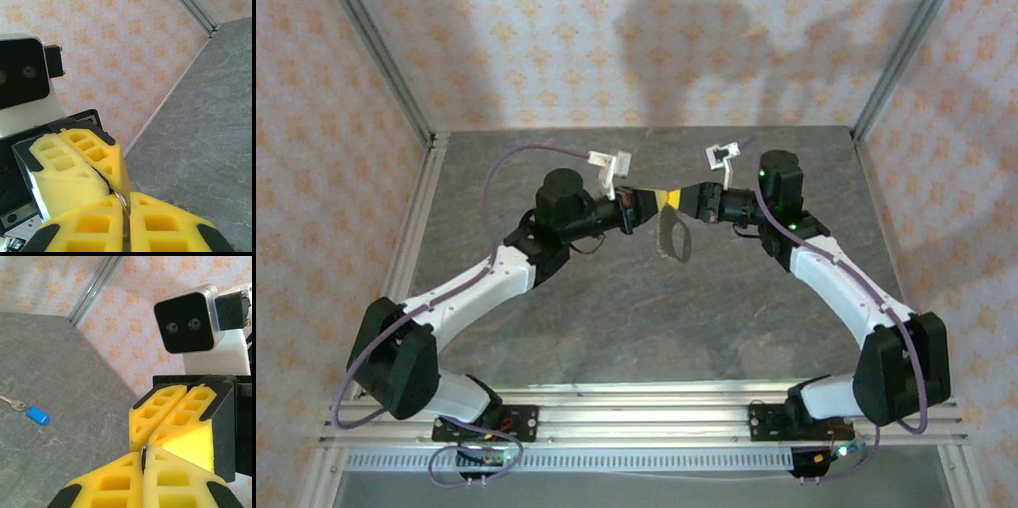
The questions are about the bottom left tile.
How far away along the pointing direction is the key at (17, 405) from the gripper fingertips, in inches? -> 10.3
I need to center on the key at (17, 405). Shift left or right? -> left
